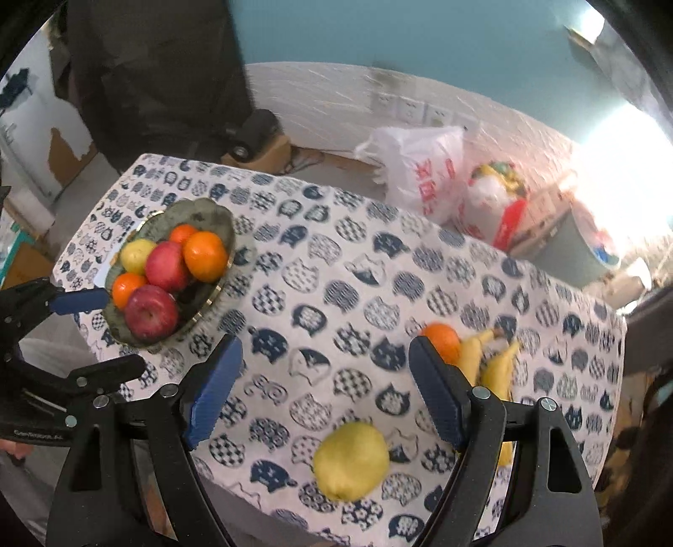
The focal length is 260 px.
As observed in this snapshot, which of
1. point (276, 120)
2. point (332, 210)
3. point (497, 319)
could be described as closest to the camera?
point (497, 319)

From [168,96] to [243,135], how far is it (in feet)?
1.035

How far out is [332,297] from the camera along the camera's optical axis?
29.7cm

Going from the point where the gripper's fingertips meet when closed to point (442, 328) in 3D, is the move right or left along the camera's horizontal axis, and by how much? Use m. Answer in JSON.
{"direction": "right", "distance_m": 0.120}

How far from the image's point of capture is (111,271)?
313mm

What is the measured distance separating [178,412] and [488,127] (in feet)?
2.767

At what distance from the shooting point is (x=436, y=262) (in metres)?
0.306

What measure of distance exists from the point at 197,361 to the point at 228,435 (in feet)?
0.310

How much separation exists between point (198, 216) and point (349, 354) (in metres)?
0.326

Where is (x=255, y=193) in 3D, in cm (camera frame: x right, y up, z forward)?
(-11.1, 12.5, 38.7)

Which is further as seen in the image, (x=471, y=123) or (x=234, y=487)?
(x=471, y=123)

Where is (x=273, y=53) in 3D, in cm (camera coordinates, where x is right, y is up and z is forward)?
(-17.7, 75.0, 64.0)

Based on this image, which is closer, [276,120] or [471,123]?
[471,123]

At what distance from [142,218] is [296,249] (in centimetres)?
36.4

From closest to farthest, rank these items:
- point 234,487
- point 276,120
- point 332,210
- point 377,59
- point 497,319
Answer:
point 234,487 → point 497,319 → point 332,210 → point 377,59 → point 276,120

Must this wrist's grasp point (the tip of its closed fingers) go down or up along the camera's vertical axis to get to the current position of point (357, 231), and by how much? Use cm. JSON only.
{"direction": "up", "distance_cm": 9.0}

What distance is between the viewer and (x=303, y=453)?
0.718ft

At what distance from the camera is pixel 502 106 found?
0.472 m

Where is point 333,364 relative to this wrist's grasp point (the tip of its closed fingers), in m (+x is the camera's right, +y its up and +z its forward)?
(0.008, -0.061, 0.134)

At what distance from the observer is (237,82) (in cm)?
74.0

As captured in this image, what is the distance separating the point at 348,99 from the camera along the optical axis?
2.332 feet

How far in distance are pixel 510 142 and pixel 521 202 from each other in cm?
20.7

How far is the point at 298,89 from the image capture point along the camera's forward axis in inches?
29.32

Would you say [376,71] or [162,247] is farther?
[376,71]

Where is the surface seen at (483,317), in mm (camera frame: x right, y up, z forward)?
(196, -56, 276)

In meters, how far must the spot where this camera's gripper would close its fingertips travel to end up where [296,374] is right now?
0.150

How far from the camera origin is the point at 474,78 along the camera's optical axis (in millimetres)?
457
